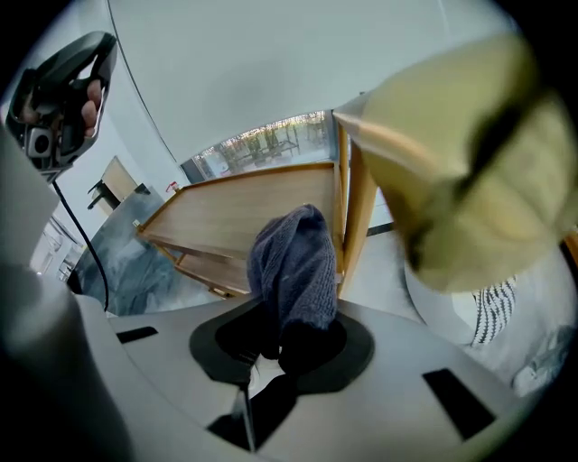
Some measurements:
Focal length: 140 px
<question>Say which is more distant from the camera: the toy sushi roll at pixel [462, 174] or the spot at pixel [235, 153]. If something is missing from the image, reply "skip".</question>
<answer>skip</answer>
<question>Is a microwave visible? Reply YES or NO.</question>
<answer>NO.</answer>
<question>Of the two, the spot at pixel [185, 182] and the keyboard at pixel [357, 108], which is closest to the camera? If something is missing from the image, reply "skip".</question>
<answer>skip</answer>
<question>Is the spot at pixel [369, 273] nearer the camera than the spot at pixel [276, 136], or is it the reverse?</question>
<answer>The spot at pixel [369, 273], I think.</answer>
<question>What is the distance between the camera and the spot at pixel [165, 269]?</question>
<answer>I'd say 467 millimeters.</answer>
